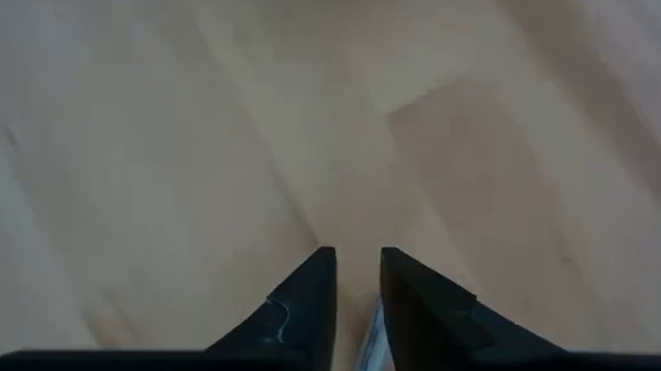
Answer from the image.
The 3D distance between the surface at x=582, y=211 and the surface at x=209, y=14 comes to 168 mm.
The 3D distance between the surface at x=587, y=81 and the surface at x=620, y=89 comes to 14 mm.
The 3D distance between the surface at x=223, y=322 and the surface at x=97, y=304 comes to 49 mm.
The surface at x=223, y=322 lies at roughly 153 mm from the camera.
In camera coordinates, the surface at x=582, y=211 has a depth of 162 mm.
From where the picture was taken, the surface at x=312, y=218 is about 158 mm away.
